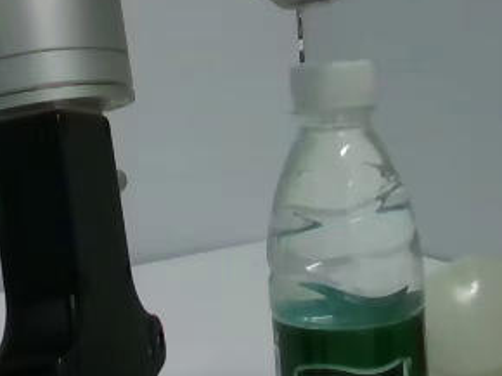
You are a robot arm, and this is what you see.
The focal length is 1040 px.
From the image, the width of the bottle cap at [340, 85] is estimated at 1.8 cm.
